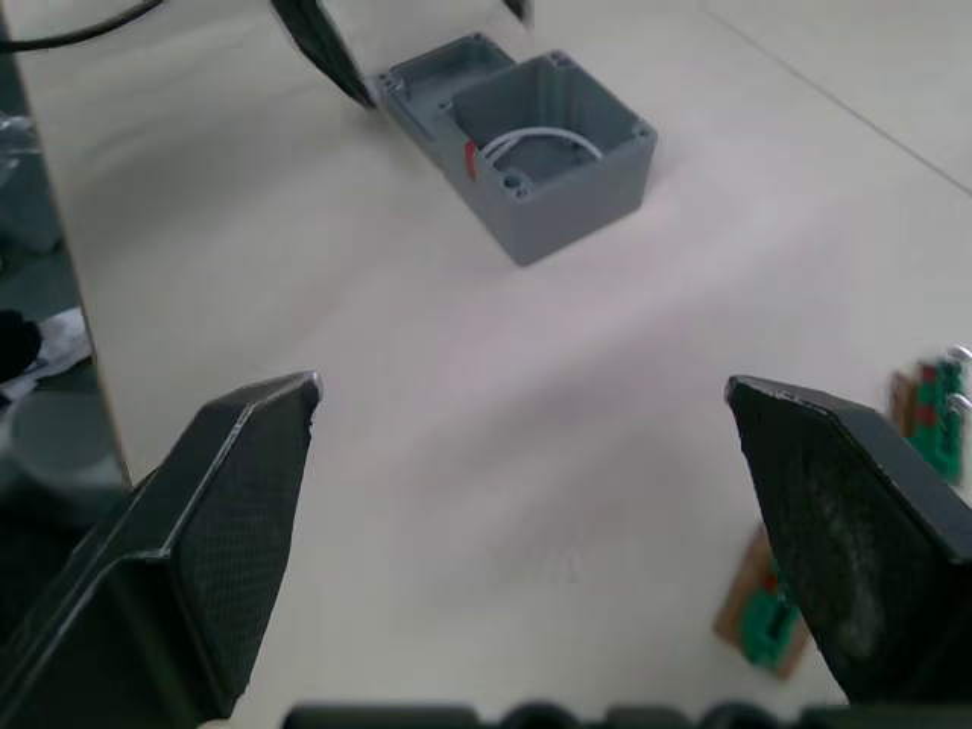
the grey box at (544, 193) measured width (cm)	8.1
